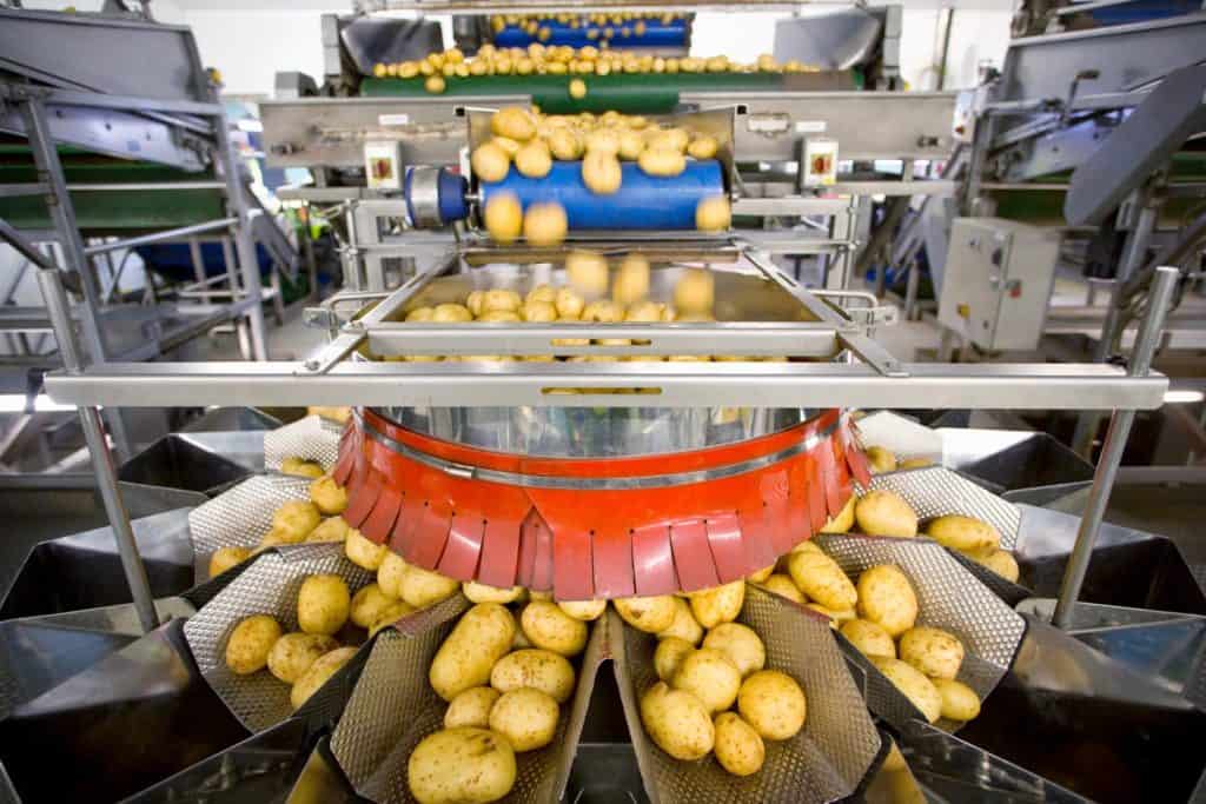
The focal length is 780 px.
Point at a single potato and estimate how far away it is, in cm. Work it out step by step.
Pixel: (772, 704)
Edges: (748, 677), (797, 732)
Apparent size = sqrt((797 - 748)^2 + (732 - 677)^2) = 74 px
Actual size ≈ 6.9 cm
Distance from the camera = focal length * actual size / apparent size = 780 * 6.9 / 74 = 72.7 cm
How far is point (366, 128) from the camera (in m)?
1.665
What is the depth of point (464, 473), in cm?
75.8
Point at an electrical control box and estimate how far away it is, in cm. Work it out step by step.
Pixel: (998, 283)
Edges: (989, 350), (1006, 220)
Apparent size = sqrt((1006 - 989)^2 + (350 - 220)^2) = 131 px
Actual size ≈ 33.4 cm
Distance from the camera = focal length * actual size / apparent size = 780 * 33.4 / 131 = 198.9 cm
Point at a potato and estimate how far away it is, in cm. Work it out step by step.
Pixel: (471, 650)
Edges: (437, 693), (505, 608)
Apparent size = sqrt((505 - 437)^2 + (693 - 608)^2) = 109 px
Actual size ≈ 10.9 cm
Distance from the camera = focal length * actual size / apparent size = 780 * 10.9 / 109 = 78.0 cm
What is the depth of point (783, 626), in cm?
78.8
